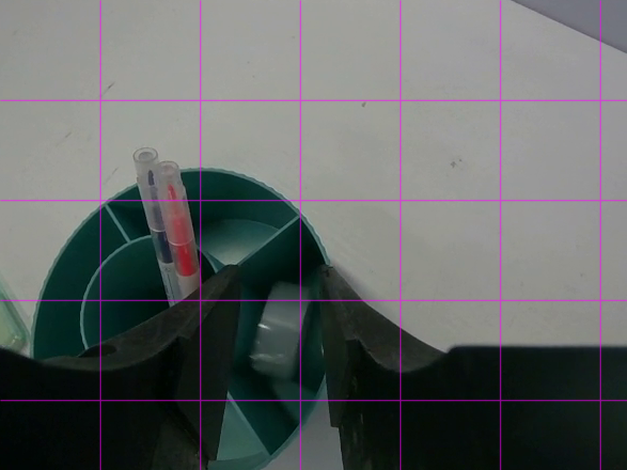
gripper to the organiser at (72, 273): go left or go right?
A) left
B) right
A
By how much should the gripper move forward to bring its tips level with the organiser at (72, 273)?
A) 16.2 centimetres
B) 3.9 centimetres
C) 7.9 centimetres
B
